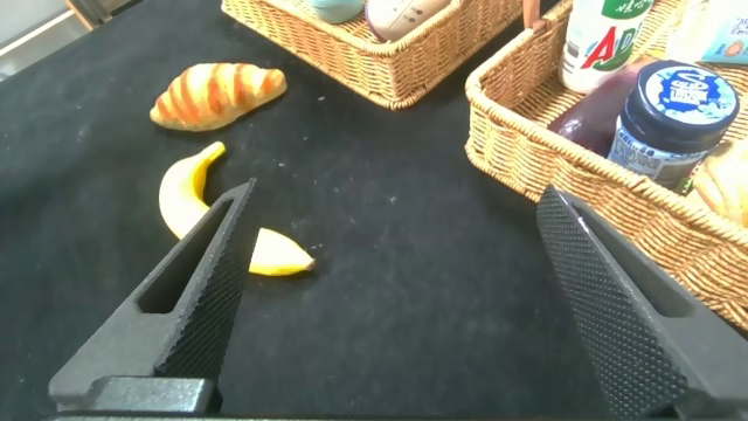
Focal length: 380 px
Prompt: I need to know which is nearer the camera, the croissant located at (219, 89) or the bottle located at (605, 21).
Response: That would be the bottle.

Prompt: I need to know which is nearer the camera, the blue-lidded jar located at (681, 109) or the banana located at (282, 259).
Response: That would be the blue-lidded jar.

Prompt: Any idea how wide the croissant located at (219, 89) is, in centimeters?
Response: 6.8 cm or so.

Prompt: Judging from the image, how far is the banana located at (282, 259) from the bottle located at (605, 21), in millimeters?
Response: I'd say 290 mm.

